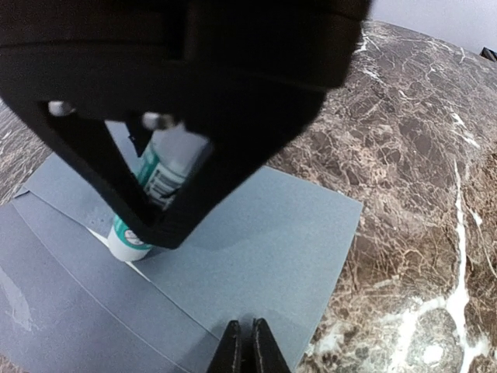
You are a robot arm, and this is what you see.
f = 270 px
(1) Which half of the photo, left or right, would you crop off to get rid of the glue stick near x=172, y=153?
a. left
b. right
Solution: a. left
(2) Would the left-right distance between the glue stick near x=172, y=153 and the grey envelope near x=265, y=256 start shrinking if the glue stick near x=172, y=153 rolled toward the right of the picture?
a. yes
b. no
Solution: a. yes
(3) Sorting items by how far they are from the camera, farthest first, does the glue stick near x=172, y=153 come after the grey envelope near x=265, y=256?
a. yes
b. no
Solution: a. yes
